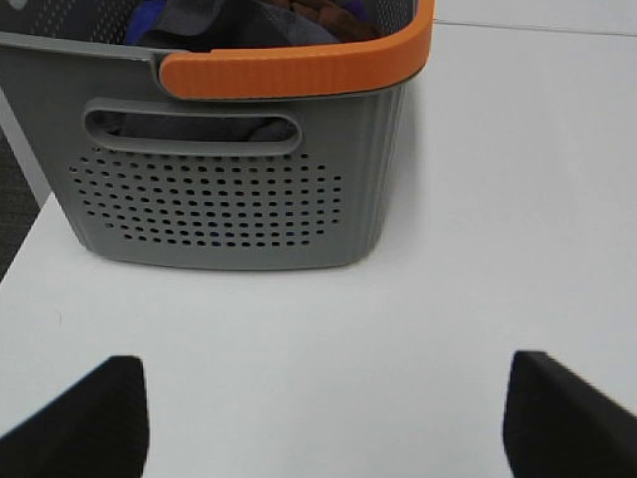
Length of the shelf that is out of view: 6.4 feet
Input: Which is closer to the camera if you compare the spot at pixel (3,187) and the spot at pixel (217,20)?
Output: The spot at pixel (217,20)
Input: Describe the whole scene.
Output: A grey plastic basket with an orange piece on its rim stands on a plain white surface, holding dark fabric. Two dark, blurry shapes, likely the gripper's fingers, show in the bottom corners. The rest of the surface in front of the basket is empty.
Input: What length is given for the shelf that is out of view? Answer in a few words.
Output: 6.4 feet
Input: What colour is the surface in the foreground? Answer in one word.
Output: White
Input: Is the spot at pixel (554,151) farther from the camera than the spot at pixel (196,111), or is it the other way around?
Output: The spot at pixel (554,151)
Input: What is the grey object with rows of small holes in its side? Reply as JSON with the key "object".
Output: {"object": "laundry basket"}
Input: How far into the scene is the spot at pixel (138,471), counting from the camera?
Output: 116 mm
